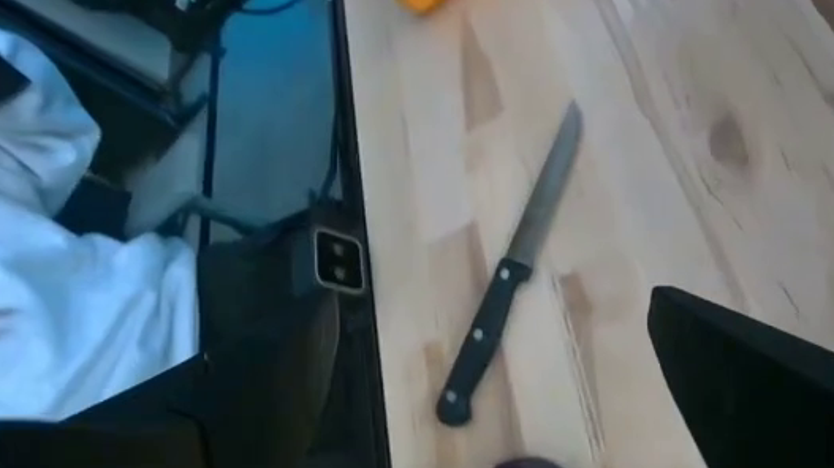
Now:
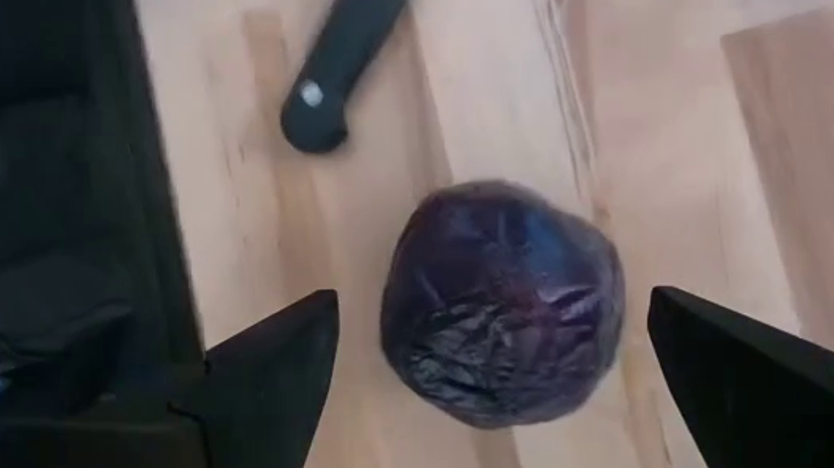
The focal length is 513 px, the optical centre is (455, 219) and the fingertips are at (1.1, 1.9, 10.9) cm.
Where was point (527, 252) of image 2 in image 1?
out of view
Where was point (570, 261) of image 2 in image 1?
out of view
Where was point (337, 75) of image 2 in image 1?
[463, 386]
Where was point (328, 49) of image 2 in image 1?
[457, 373]
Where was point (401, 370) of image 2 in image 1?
out of view
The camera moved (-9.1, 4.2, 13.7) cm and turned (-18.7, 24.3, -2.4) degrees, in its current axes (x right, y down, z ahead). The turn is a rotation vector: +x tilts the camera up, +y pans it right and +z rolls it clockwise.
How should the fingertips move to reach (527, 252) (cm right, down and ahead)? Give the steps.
Same point in image 1: out of view, so can't triangulate
Depth ~ 11.7 cm
Right of the camera = (x - centre x) * depth / focal length = (527 - 455) * 11.7 / 513 = 1.6 cm
Down from the camera = (y - centre y) * depth / focal length = (252 - 219) * 11.7 / 513 = 0.8 cm
From the fingertips = (right, down, depth) - fingertips = (1.6, 0.8, 11.7) - (1.1, 1.9, 10.9) = (0.5, -1.1, 0.8) cm
Would the fingertips close on that exact spot? maybe
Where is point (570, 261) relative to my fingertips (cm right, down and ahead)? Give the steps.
Same point in image 1: out of view, so can't triangulate
Depth ~ 11.9 cm
Right of the camera = (x - centre x) * depth / focal length = (570 - 455) * 11.9 / 513 = 2.7 cm
Down from the camera = (y - centre y) * depth / focal length = (261 - 219) * 11.9 / 513 = 1.0 cm
From the fingertips = (right, down, depth) - fingertips = (2.7, 1.0, 11.9) - (1.1, 1.9, 10.9) = (1.6, -0.9, 1.0) cm
Would the fingertips close on that exact spot? maybe
